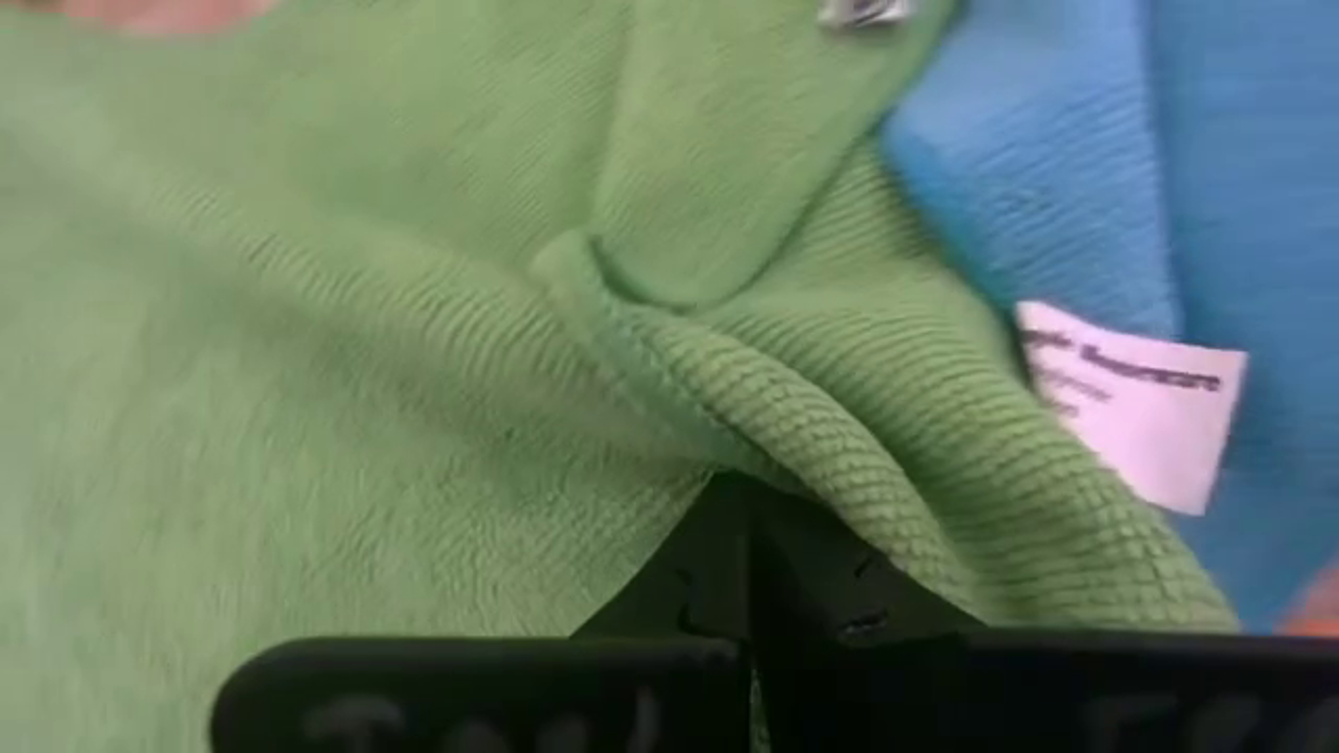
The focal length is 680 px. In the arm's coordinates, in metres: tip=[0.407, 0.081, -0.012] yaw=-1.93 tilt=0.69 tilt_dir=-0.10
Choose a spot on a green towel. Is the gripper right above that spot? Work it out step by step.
Green towel: at (701, 427)
Going straight down, the gripper lands at: (739, 495)
Error right in the picture ≈ -0.004 m
Error up in the picture ≈ 0.008 m
Picture right, in the arm's axes = (cos(yaw), sin(yaw)) = (cos(-1.93), sin(-1.93)) = (-0.352, -0.936)
Picture up, in the arm's axes = (-sin(yaw), cos(yaw)) = (0.936, -0.352)
Move = error right * picture right + error up * picture up = -0.004 * (-0.352, -0.936) + 0.008 * (0.936, -0.352) = (0.009, 0.001) m
Goal = tip + move = (0.407, 0.081) + (0.009, 0.001) = (0.416, 0.082) m
Length of the move = sqrt(0.009^2 + 0.001^2) = 0.009 m
Lined up (within 0.02 m)? 0.009 < 0.02, so yes
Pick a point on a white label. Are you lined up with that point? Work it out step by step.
White label: at (1130, 398)
Going straight down, the gripper lands at: (739, 495)
Error right in the picture ≈ 0.057 m
Error up in the picture ≈ 0.012 m
Picture right, in the arm's axes = (cos(yaw), sin(yaw)) = (cos(-1.93), sin(-1.93)) = (-0.352, -0.936)
Picture up, in the arm's axes = (-sin(yaw), cos(yaw)) = (0.936, -0.352)
Move = error right * picture right + error up * picture up = 0.057 * (-0.352, -0.936) + 0.012 * (0.936, -0.352) = (-0.009, -0.058) m
Goal = tip + move = (0.407, 0.081) + (-0.009, -0.058) = (0.398, 0.023) m
Length of the move = sqrt((-0.009)^2 + (-0.058)^2) = 0.059 m
Lined up (within 0.02 m)? 0.059 >= 0.02, so no
